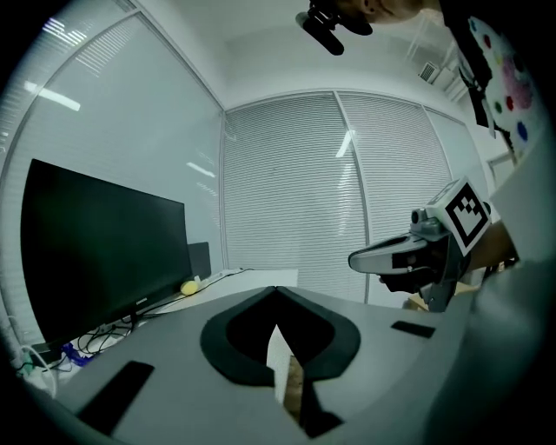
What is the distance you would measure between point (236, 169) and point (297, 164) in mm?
528

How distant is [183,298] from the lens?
0.501m

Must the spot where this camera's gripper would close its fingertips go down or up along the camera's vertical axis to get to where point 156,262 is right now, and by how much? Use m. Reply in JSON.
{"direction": "down", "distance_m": 0.092}

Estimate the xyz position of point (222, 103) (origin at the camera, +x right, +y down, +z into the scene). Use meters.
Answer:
(-0.561, -1.237, 1.039)

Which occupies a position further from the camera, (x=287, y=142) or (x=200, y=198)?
(x=287, y=142)

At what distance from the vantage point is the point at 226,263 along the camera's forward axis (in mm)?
1061

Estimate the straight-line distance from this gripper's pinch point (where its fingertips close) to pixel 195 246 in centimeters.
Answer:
77.6

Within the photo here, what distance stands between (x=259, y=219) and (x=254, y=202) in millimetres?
140

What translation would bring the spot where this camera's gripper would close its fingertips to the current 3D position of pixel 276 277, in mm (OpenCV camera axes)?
(-7, 299, 679)

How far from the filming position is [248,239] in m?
1.046

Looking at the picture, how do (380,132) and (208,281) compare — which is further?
(380,132)

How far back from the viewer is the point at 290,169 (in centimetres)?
99.6

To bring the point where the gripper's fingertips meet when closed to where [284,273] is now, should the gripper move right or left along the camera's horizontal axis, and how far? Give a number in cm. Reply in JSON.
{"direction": "right", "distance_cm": 4.7}

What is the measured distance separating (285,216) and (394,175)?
98.6 cm

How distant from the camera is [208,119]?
90.1cm

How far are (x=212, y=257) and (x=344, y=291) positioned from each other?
1.057 m

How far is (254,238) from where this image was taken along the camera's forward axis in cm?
103.5

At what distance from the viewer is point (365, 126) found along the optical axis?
2.882ft

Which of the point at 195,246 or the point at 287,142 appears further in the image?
the point at 287,142

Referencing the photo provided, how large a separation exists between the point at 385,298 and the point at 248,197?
1.431 m

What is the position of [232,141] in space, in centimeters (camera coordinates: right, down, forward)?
(-42.2, -77.3, 110.6)

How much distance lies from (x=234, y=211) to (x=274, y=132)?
784mm

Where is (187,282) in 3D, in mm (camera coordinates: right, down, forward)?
(-456, 308, 560)

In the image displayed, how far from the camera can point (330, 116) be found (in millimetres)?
941

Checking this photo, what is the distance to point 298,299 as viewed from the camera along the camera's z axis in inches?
3.06
